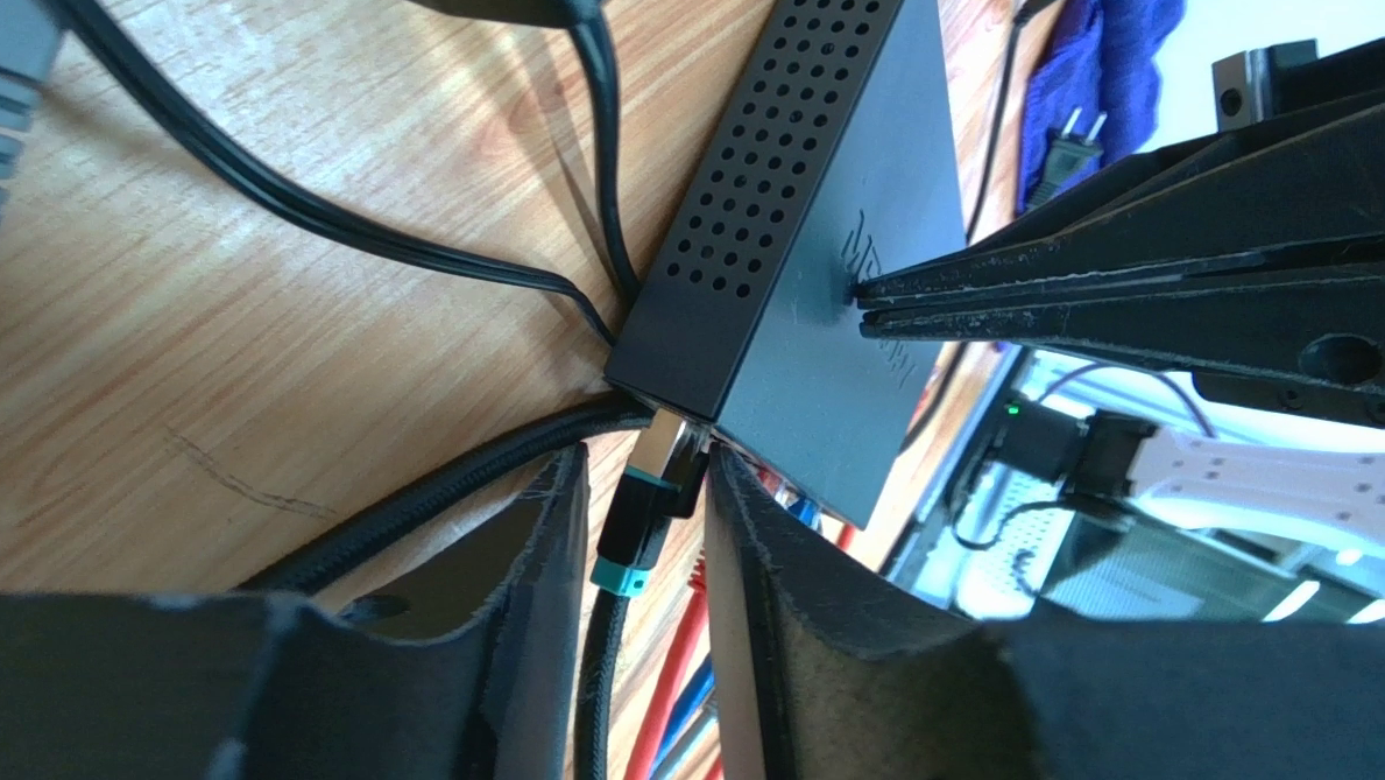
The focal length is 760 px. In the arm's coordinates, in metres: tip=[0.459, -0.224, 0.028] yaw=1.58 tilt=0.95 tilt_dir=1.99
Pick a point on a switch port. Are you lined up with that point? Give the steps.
Switch port: at (691, 421)
Going straight down, the gripper lands at: (646, 464)
Offset right in the image ≈ -0.001 m
Offset up in the image ≈ 0.016 m
Image right, in the arm's axes = (cos(yaw), sin(yaw)) = (cos(1.58), sin(1.58)) = (-0.009, 1.000)
Image up, in the arm's axes = (-sin(yaw), cos(yaw)) = (-1.000, -0.009)
Move = offset right × image right + offset up × image up = -0.001 × (-0.009, 1.000) + 0.016 × (-1.000, -0.009) = (-0.016, -0.001) m
Goal = tip + move = (0.459, -0.224) + (-0.016, -0.001) = (0.443, -0.225) m
Length of the move = √((-0.016)² + (-0.001)²) = 0.016 m
Lined up (within 0.02 m)? 0.016 < 0.02, so yes
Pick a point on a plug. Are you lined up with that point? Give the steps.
Plug: at (641, 532)
Going straight down, the gripper lands at: (646, 464)
Offset right in the image ≈ -0.011 m
Offset up in the image ≈ -0.004 m
Image right, in the arm's axes = (cos(yaw), sin(yaw)) = (cos(1.58), sin(1.58)) = (-0.009, 1.000)
Image up, in the arm's axes = (-sin(yaw), cos(yaw)) = (-1.000, -0.009)
Move = offset right × image right + offset up × image up = -0.011 × (-0.009, 1.000) + (-0.004) × (-1.000, -0.009) = (0.004, -0.011) m
Goal = tip + move = (0.459, -0.224) + (0.004, -0.011) = (0.463, -0.235) m
Length of the move = √(0.004² + (-0.011)²) = 0.012 m
Lined up (within 0.02 m)? 0.012 < 0.02, so yes
